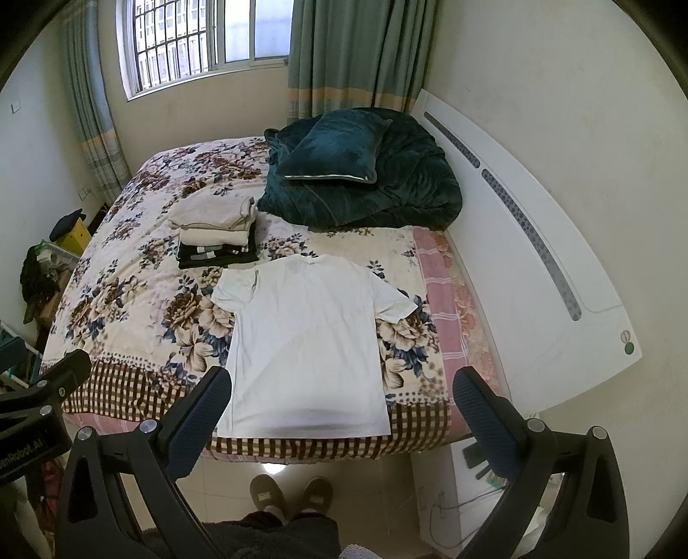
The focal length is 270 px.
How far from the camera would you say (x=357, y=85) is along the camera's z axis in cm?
132.6

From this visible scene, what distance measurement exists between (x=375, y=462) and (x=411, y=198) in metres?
1.100

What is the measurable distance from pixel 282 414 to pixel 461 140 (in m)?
1.273

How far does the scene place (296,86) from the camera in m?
1.292

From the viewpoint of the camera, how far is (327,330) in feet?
2.478

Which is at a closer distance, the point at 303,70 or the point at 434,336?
the point at 434,336

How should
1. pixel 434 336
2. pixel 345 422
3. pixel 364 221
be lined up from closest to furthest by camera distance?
1. pixel 345 422
2. pixel 434 336
3. pixel 364 221

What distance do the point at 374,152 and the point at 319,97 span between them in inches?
34.54

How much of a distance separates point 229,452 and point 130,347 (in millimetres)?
460

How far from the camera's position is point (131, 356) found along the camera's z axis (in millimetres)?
620

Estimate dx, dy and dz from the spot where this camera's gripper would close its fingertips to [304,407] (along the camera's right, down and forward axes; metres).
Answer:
(-0.090, 0.256, 0.490)

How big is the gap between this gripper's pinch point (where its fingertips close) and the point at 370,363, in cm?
60.5

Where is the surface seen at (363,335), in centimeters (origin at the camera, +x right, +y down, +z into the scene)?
(7.0, 12.4, 75.5)

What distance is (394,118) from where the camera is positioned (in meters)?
1.179

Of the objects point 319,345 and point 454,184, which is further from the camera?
point 454,184

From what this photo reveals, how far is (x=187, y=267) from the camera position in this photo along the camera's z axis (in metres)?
0.833

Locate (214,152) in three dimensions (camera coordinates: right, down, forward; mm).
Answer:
(-776, -868, 1335)

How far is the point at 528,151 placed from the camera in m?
0.627

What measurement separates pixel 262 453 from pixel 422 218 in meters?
1.025

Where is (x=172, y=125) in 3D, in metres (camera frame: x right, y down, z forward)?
(-1.286, -1.282, 1.416)

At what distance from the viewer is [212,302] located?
77.3 centimetres

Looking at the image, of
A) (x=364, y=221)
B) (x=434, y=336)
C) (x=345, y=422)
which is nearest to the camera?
(x=345, y=422)

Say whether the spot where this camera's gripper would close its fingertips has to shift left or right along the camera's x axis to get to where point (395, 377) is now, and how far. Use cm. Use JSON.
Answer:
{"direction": "right", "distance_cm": 15.5}

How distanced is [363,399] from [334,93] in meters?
1.748

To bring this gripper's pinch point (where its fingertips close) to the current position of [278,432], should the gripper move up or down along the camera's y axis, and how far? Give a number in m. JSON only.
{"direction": "down", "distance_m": 0.313}

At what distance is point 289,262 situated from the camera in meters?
0.893

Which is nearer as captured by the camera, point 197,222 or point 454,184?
point 197,222
